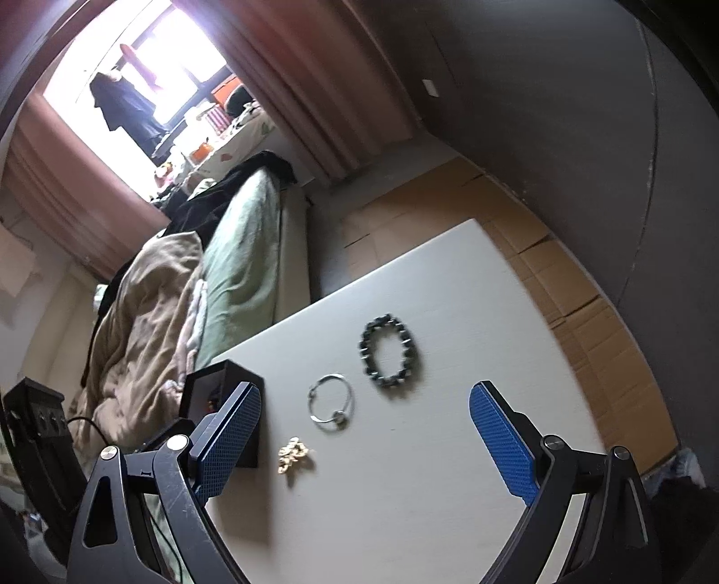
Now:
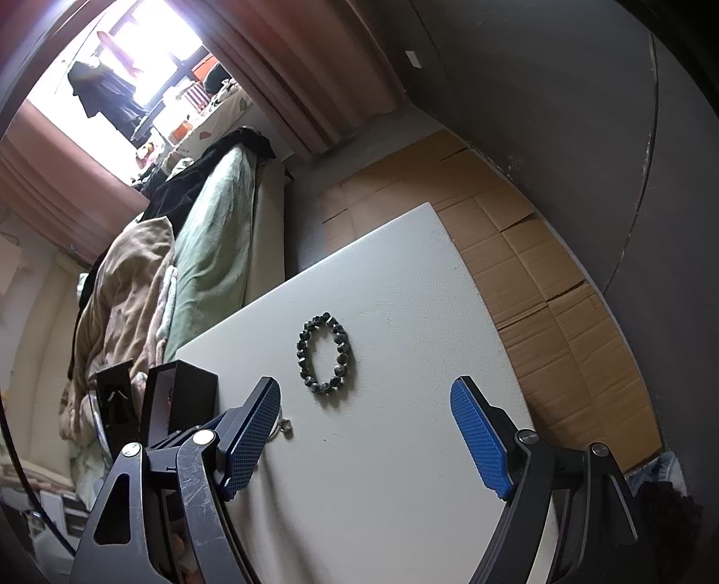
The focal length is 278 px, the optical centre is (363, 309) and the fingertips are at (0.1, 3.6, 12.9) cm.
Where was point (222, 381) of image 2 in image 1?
[268, 383]
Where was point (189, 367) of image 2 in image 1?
[238, 368]
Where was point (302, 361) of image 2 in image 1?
[366, 358]
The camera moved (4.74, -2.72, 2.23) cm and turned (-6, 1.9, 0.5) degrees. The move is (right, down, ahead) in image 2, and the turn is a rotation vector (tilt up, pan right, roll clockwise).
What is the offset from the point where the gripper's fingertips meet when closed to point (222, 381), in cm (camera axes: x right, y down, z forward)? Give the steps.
In image 1: (268, 383)
Lens distortion: too large to triangulate
Estimated depth ≈ 29.3 cm
Right of the camera ≈ -16.8 cm
Down from the camera ≈ 8.6 cm
From the fingertips = (right, down, depth) - fingertips = (-16.8, 8.6, 29.3) - (0.1, 3.6, 12.9) = (-16.9, 5.0, 16.4) cm
Between the fingers? no
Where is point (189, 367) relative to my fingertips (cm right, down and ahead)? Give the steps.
In image 1: (238, 368)
Lens distortion: too large to triangulate
Estimated depth ≈ 26.7 cm
Right of the camera ≈ -19.9 cm
Down from the camera ≈ 6.7 cm
From the fingertips = (right, down, depth) - fingertips = (-19.9, 6.7, 26.7) - (0.1, 3.6, 12.9) = (-20.0, 3.1, 13.8) cm
Between the fingers? no
